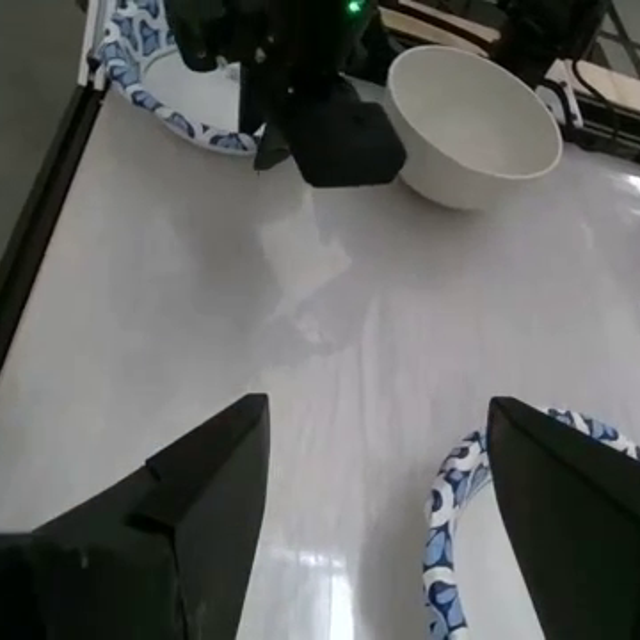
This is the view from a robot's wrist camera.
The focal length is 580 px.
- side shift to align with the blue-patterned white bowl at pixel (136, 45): left 161 mm
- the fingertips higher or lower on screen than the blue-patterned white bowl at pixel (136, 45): lower
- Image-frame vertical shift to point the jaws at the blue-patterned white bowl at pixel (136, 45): up
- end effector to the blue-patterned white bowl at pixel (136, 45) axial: 401 mm
